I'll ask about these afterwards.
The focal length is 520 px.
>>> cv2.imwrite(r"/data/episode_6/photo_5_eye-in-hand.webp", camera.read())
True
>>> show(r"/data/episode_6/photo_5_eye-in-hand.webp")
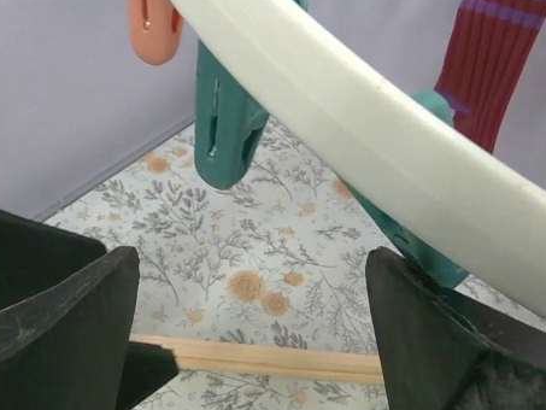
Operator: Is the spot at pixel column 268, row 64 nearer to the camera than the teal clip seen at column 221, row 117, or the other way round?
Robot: the spot at pixel column 268, row 64
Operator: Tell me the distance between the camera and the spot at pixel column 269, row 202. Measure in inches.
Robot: around 26.5 inches
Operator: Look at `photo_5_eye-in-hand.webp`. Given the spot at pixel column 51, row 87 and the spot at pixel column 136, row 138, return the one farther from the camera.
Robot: the spot at pixel column 136, row 138
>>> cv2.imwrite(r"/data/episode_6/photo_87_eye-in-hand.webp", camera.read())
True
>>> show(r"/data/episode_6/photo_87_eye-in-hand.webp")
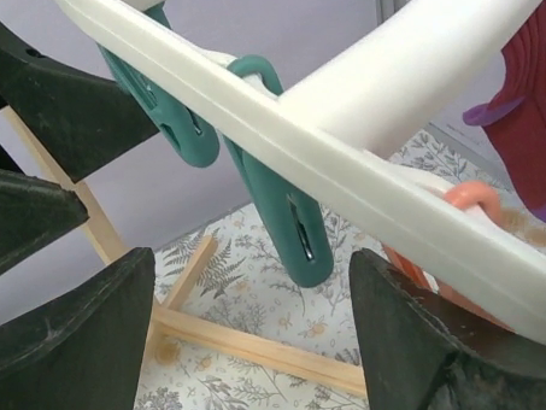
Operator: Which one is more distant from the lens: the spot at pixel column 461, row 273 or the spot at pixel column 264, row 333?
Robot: the spot at pixel column 264, row 333
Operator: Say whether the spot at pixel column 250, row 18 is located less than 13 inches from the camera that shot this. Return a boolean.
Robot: false
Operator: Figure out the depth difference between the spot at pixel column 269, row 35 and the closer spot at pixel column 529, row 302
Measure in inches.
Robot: around 23.5 inches
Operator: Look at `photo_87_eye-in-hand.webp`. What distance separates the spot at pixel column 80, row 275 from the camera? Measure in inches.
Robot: around 29.5 inches
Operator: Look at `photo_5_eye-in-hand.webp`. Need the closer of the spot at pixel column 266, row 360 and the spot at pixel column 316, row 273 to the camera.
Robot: the spot at pixel column 266, row 360
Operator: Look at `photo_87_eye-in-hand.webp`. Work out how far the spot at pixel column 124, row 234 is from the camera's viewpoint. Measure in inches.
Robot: around 29.4 inches
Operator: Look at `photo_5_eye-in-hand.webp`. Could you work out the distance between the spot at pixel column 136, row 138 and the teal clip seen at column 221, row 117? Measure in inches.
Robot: around 25.6 inches
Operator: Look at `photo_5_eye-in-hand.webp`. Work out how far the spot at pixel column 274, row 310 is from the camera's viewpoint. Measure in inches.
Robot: around 22.7 inches
